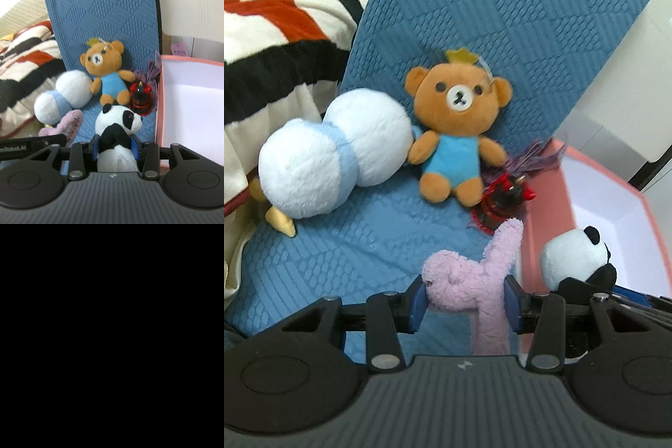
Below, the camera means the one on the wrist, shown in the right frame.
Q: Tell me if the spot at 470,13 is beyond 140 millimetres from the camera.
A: yes
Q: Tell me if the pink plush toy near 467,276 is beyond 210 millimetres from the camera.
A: no
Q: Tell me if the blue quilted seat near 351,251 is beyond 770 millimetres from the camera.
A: no
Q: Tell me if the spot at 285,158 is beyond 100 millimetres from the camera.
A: yes
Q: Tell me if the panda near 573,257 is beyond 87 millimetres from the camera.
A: yes
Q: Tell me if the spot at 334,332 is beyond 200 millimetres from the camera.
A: no
